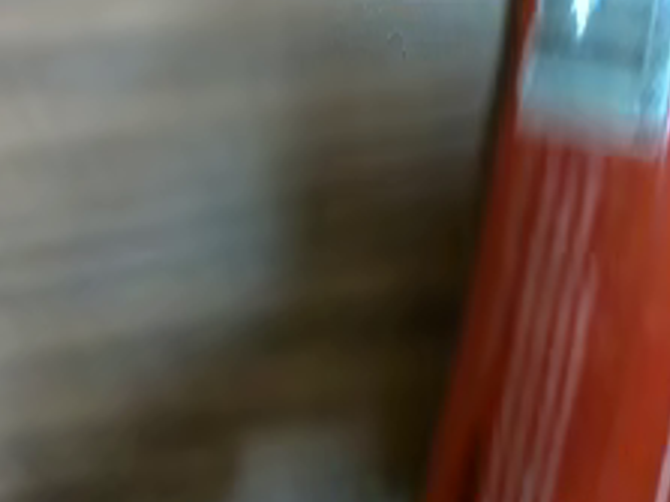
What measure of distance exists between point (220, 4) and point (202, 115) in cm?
1.2

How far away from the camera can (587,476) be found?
0.098 metres

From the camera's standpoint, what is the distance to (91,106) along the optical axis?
11.0cm

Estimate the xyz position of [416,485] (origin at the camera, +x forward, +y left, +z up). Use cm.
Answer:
(11.3, -1.0, -2.7)

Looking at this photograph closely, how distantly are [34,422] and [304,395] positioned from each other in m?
0.029

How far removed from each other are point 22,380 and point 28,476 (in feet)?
0.036

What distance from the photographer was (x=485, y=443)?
100mm

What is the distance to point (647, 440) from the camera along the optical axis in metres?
0.097

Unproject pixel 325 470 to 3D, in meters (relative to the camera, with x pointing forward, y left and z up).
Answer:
(0.113, 0.000, -0.025)

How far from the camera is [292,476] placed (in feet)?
0.374

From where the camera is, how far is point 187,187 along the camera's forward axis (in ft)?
0.361

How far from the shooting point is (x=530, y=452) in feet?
0.325

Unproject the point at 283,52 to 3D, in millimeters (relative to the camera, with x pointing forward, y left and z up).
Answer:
(107, 5, 21)

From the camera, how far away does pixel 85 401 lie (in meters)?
0.115

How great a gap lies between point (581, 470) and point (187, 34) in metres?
0.062

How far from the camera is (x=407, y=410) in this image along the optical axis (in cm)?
11.1

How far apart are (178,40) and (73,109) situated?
0.013m
